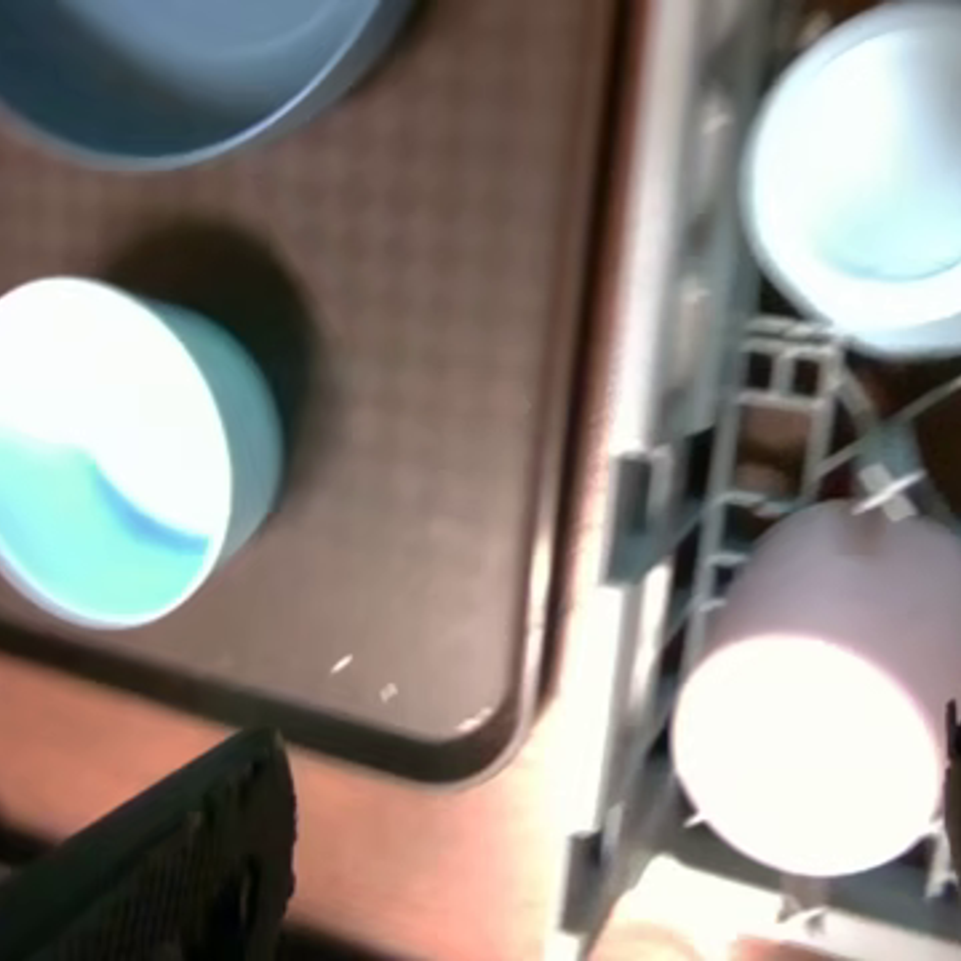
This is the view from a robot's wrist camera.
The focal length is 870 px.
Going left to right through the image, is the white cup @ <855, 628> the first of the light blue cup @ <113, 439> and the white cup @ <855, 628> you would count?
1: no 2: yes
1: no
If the photo were rotated 180 degrees, which side of the white cup @ <855, 628> would the light blue cup @ <113, 439> be on, left or right?
1: left 2: right
2: right
